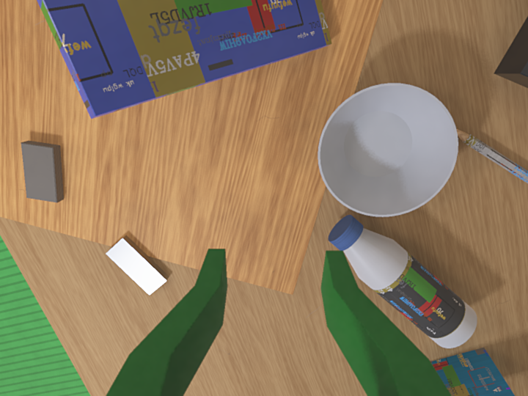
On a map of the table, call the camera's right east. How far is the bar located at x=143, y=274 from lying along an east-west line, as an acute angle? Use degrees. 48
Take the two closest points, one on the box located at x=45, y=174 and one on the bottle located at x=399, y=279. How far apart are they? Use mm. 262
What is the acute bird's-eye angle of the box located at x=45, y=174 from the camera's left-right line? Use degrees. 83
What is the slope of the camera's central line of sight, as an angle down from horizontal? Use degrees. 70
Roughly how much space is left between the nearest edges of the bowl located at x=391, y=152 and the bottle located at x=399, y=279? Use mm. 14
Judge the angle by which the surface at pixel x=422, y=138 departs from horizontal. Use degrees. 54
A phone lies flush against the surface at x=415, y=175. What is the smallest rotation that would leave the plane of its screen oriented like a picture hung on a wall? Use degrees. 34
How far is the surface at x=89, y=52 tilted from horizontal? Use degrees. 43
